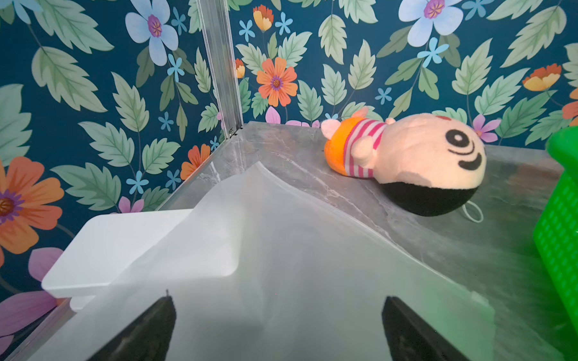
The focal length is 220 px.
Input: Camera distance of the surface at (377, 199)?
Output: The surface at (377, 199) sits about 282 mm away.
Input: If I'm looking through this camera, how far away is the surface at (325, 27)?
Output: I'd say 386 mm.
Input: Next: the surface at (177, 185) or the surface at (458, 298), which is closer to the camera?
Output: The surface at (458, 298) is the nearer one.
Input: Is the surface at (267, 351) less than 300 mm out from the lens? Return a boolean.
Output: true
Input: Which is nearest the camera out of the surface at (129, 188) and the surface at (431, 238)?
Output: Looks like the surface at (431, 238).
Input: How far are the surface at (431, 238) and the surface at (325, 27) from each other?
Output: Around 357 mm.
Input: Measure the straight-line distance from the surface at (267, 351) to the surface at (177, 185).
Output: Approximately 328 mm.
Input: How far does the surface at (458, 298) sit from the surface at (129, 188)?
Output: It comes to 414 mm.
